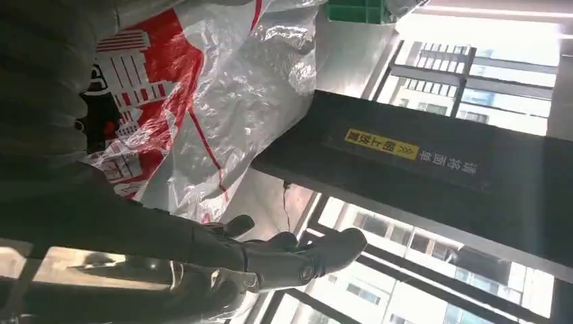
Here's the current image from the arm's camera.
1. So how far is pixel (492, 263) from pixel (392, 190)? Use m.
2.711 metres.
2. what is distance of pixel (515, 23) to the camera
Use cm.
288.6 centimetres.
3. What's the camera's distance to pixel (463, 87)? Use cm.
325.0 centimetres.
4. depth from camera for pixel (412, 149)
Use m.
0.358 metres.
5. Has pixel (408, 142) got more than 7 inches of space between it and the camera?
Yes.
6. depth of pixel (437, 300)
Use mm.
2367 millimetres.
